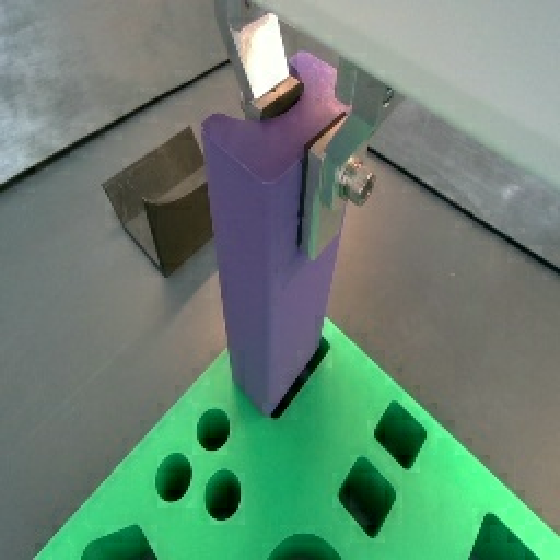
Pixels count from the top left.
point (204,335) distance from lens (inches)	12.4
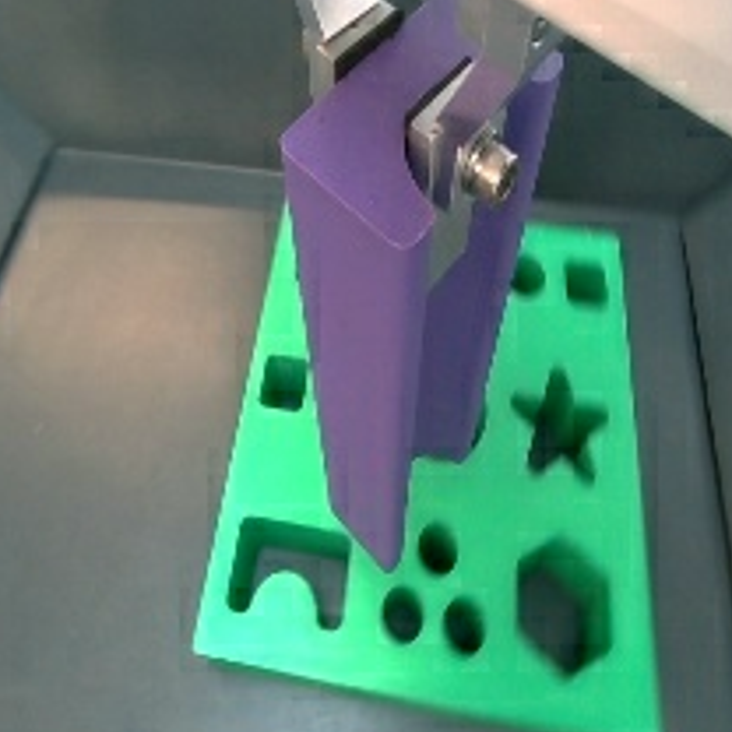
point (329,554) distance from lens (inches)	12.9
